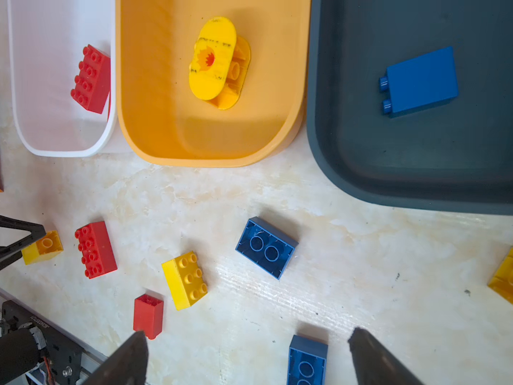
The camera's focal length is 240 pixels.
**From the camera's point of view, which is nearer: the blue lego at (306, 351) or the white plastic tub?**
blue lego

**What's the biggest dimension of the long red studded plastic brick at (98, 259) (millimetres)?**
63

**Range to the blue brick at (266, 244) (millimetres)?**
219

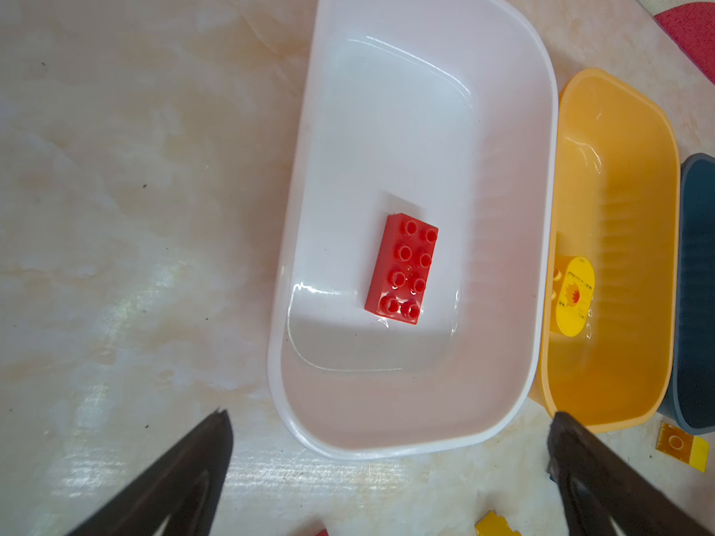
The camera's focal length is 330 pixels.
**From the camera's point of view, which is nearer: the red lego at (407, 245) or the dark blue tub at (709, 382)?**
red lego

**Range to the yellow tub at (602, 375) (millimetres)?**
303

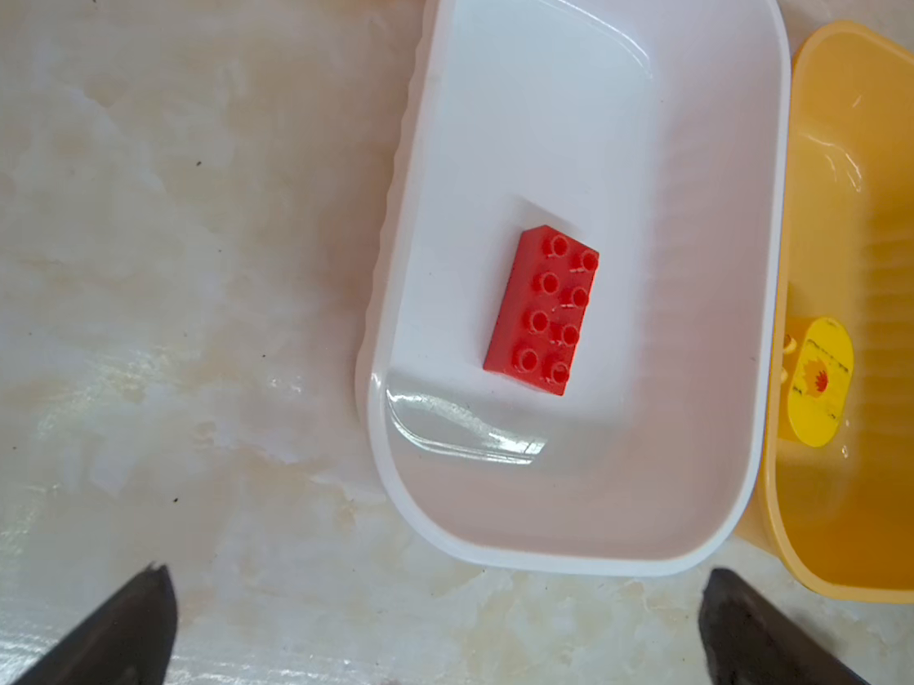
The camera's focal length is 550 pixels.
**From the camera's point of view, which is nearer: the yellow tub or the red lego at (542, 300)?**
red lego

